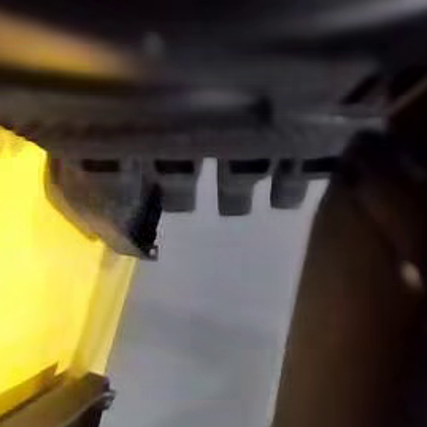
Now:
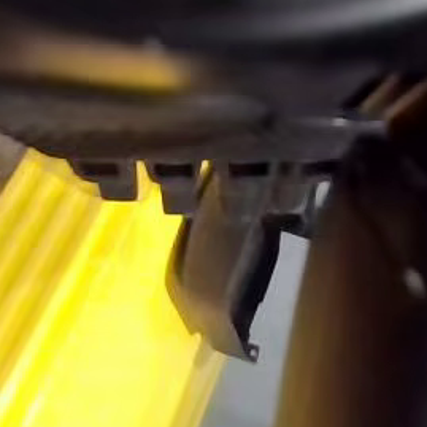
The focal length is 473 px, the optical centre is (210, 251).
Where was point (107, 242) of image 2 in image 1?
out of view
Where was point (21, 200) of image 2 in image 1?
out of view
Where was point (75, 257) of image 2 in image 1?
out of view
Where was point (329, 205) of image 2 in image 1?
on the gripper
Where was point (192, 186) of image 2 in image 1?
on the gripper
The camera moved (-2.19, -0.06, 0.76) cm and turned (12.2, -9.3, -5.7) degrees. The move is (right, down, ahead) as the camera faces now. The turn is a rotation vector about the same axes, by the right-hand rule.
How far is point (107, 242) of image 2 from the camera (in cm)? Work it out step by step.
In image 1: out of view, so can't triangulate
Estimated depth ~ 18.7 cm
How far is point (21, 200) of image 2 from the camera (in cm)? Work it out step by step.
In image 1: out of view, so can't triangulate
Estimated depth ~ 18.7 cm
